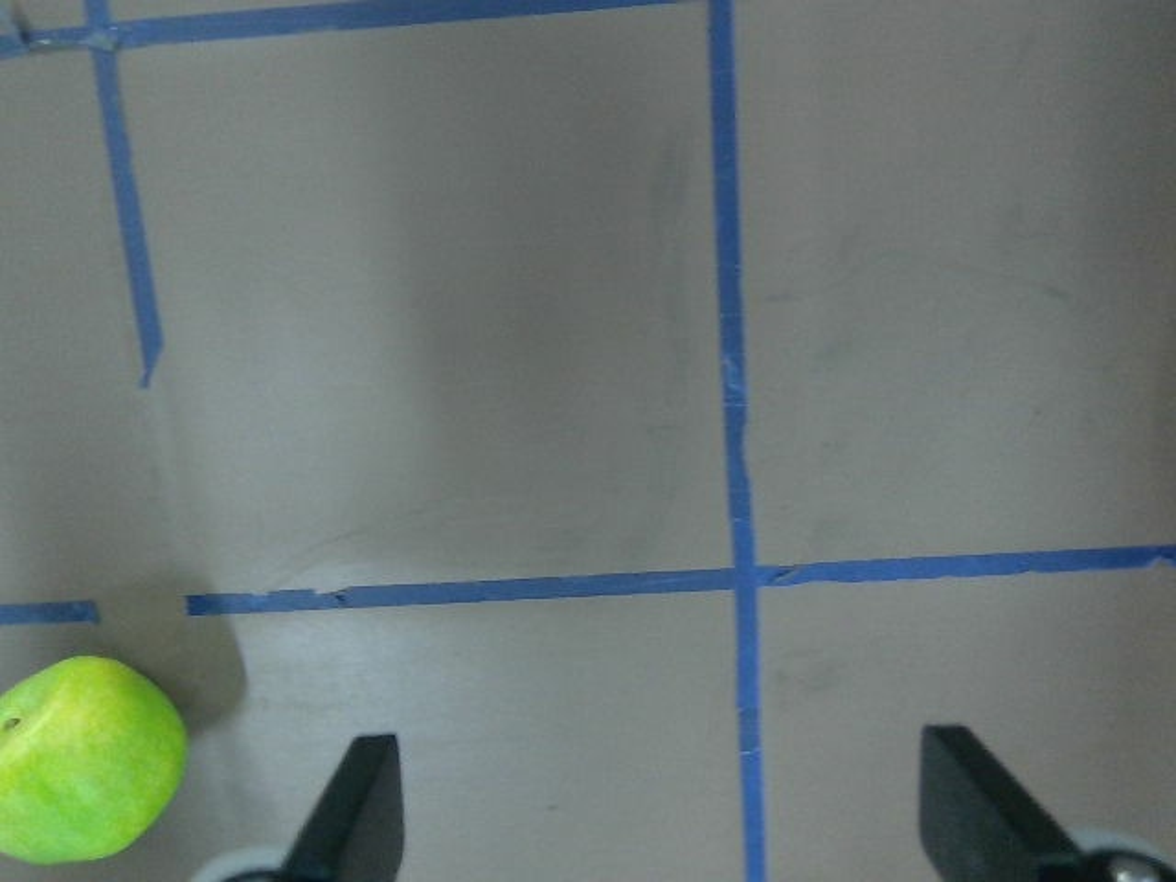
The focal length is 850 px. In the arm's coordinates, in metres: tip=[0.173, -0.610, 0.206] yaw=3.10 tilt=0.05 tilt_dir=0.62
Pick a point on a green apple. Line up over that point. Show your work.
Green apple: at (92, 735)
Spot straight below the gripper: (640, 507)
Gap right in the image: about -0.218 m
Gap up in the image: about -0.079 m
Image right, in the arm's axes = (cos(yaw), sin(yaw)) = (cos(3.10), sin(3.10)) = (-0.999, 0.042)
Image up, in the arm's axes = (-sin(yaw), cos(yaw)) = (-0.042, -0.999)
Move = gap right * image right + gap up * image up = -0.218 * (-0.999, 0.042) + (-0.079) * (-0.042, -0.999) = (0.221, 0.070) m
New position = tip + move = (0.173, -0.610) + (0.221, 0.070) = (0.394, -0.540) m
Distance to move = sqrt(0.221^2 + 0.070^2) = 0.232 m
Lined up before the move (within 0.02 m)? 0.232 >= 0.02, so no
